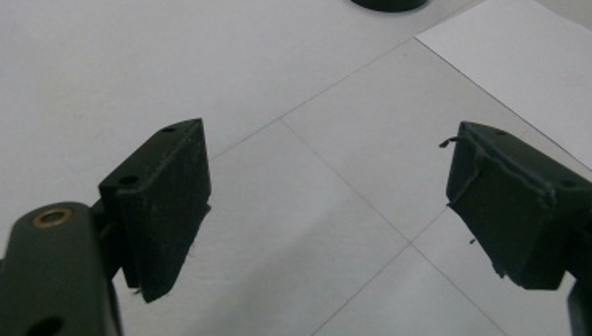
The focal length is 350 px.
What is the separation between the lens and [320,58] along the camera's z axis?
217 mm

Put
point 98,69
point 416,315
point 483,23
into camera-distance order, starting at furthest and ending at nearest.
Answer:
point 483,23, point 98,69, point 416,315

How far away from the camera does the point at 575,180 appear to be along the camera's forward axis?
0.232 ft

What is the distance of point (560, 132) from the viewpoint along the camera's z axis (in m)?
0.184

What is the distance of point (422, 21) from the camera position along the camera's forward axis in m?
0.238

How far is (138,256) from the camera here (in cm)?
7.8

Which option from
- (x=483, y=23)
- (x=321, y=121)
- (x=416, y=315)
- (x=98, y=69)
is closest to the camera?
(x=416, y=315)

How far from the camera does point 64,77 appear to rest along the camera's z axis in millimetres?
206

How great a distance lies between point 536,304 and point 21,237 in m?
0.170

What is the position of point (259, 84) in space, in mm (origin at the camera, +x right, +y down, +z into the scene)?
(-21, -48, 204)

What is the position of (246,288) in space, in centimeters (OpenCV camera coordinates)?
(-2.0, 4.8, 14.0)

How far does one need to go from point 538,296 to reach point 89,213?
0.162m

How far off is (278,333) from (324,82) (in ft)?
0.449

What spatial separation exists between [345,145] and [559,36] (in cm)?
17.9

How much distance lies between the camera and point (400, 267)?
0.473 ft

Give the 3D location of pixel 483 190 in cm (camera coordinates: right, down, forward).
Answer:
(4.9, 0.6, 8.8)

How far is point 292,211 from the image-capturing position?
0.159 m

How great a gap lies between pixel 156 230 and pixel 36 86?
0.180 m

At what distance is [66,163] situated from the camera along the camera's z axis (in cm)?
17.3

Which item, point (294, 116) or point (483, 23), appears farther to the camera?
point (483, 23)

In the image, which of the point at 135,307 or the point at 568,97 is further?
the point at 568,97

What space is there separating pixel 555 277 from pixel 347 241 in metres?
0.084

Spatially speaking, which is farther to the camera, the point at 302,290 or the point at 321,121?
the point at 321,121
